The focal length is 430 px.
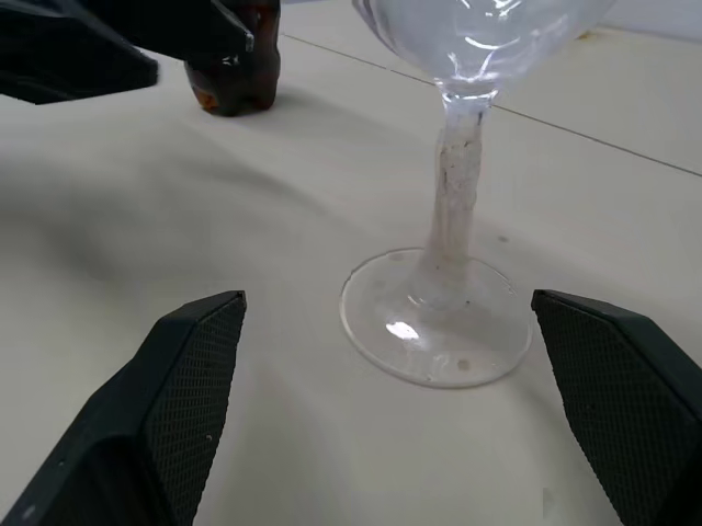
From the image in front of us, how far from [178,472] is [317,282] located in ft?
0.387

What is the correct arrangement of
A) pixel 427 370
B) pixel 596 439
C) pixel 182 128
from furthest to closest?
pixel 182 128 → pixel 427 370 → pixel 596 439

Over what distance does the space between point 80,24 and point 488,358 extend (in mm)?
146

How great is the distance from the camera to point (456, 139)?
0.119m

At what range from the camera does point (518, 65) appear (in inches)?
4.36

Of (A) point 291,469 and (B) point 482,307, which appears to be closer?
(A) point 291,469

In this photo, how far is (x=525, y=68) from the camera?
0.365 feet

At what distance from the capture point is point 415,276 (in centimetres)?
17.9

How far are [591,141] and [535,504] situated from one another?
26.5 centimetres

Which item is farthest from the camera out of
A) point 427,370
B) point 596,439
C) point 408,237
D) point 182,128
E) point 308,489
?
point 182,128

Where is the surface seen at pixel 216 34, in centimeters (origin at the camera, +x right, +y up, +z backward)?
(-4.7, 8.3, -15.4)

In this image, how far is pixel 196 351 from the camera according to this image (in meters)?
0.073

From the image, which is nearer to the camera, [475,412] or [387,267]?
[475,412]

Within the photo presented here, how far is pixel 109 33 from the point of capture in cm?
9.6

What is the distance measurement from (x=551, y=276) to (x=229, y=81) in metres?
0.227

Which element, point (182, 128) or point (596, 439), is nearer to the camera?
point (596, 439)

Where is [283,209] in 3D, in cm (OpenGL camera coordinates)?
(-3.2, 2.8, -22.0)

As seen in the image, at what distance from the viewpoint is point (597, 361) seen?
7.8cm

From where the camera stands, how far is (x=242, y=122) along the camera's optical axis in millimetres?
316

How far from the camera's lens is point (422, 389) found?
0.141 meters

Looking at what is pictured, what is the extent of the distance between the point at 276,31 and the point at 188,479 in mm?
295

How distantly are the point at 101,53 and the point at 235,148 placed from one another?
0.189 metres

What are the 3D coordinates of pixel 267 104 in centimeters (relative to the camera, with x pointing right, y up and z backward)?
(-5.9, 11.9, -32.0)
